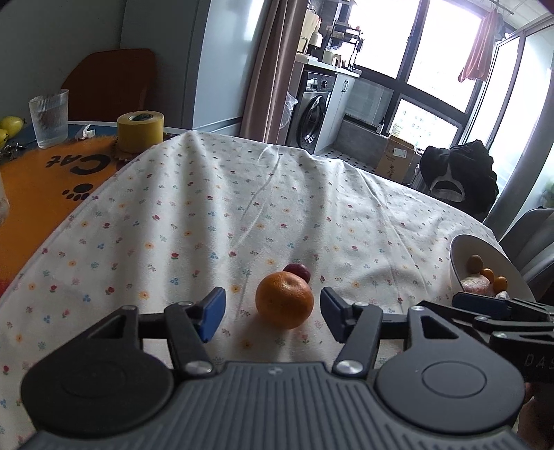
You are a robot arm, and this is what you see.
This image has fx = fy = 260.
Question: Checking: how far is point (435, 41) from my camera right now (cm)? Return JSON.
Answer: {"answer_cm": 167.0}

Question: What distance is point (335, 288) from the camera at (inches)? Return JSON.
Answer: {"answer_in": 9.1}

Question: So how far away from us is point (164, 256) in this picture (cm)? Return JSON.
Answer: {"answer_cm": 21.1}

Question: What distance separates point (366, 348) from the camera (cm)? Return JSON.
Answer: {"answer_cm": 6.8}

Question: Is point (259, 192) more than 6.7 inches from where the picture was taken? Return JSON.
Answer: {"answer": true}

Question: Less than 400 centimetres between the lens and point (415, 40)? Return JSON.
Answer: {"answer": true}

